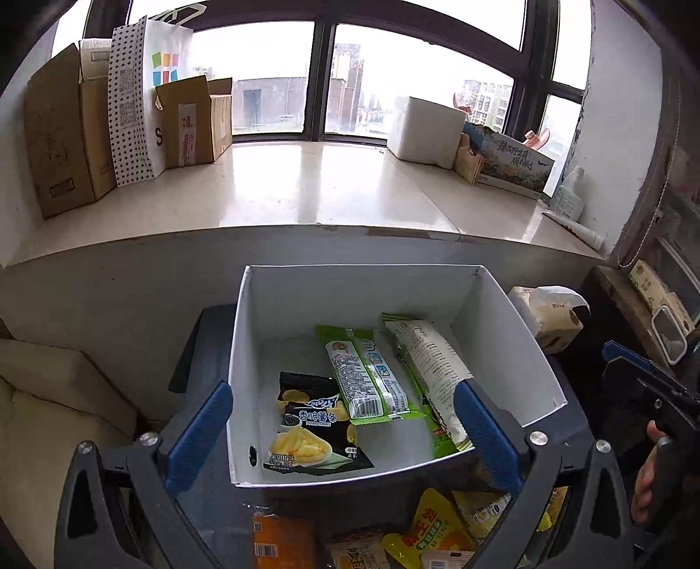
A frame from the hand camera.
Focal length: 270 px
### From where this photo was taken, how far away is the spot at (411,220)? Write numbers in words.
Fourteen inches.

### At what distance from the camera does the spot at (225,308) appear? Write numbers in words.
Fifteen inches.

### Which is closer to the camera if you compare the spot at (272,212) and the spot at (370,385)?
The spot at (370,385).

